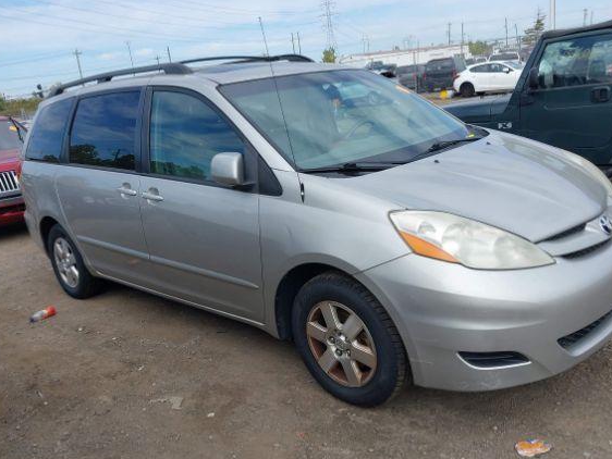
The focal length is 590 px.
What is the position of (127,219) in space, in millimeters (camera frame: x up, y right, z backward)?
(72, -1248, -4188)

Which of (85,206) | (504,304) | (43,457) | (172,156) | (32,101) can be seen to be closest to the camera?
(504,304)

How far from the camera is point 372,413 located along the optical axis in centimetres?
305

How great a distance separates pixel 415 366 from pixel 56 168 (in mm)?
3623

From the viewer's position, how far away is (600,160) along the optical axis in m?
5.88

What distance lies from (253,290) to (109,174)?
5.36ft

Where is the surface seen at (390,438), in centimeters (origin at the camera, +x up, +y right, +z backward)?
(-102, 41, -285)

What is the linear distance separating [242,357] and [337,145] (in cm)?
152

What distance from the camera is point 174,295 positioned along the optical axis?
4106 mm

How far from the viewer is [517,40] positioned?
68.5 meters

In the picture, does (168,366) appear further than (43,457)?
Yes

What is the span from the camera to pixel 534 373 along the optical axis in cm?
261

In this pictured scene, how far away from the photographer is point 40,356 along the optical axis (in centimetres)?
432

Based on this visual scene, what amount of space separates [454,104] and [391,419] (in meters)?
5.27

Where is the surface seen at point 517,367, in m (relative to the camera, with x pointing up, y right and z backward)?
(-0.61, 0.94, -2.59)

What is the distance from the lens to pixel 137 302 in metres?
5.16

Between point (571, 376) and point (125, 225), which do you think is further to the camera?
point (125, 225)

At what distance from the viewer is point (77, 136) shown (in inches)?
189

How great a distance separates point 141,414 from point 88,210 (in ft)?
6.18

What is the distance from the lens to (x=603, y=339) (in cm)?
278

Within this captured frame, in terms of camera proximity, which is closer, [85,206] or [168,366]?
[168,366]

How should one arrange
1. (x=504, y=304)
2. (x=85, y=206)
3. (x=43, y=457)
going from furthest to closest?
(x=85, y=206) > (x=43, y=457) > (x=504, y=304)

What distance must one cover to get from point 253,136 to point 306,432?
63.8 inches
